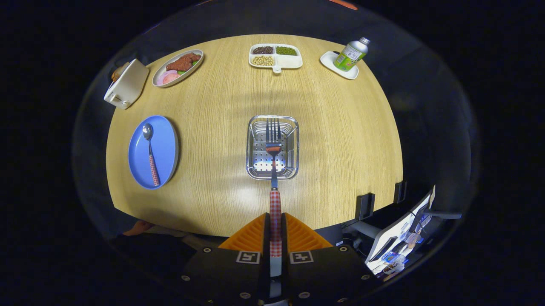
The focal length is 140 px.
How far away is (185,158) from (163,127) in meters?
0.118

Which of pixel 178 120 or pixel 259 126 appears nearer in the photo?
pixel 259 126

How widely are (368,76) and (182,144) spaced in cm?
61.9

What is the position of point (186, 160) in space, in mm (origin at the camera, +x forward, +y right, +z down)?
(272, -202, 4)

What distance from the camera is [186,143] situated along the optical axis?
27.4cm

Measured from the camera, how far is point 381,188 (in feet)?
0.985

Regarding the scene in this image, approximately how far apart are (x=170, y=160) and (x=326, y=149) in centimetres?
35.8

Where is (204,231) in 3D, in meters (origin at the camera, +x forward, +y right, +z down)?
(0.262, -0.172, 0.204)

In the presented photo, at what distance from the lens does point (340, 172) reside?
0.291 m

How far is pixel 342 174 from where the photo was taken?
0.291 meters

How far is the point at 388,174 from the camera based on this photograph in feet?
1.001

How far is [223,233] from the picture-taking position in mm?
264

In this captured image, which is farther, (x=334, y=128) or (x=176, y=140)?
(x=334, y=128)

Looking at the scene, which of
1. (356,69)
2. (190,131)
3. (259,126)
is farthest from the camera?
(356,69)

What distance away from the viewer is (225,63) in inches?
11.67

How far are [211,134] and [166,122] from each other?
0.444 ft

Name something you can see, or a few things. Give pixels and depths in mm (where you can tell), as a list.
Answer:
- blue plate (164, 149): 259 mm
- wire cutlery holder (252, 146)
- screen (402, 238)
- round wooden table (340, 140): 295 mm
- white toaster (127, 83)
- white saucer (348, 74): 308 mm

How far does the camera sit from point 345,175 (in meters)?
0.291
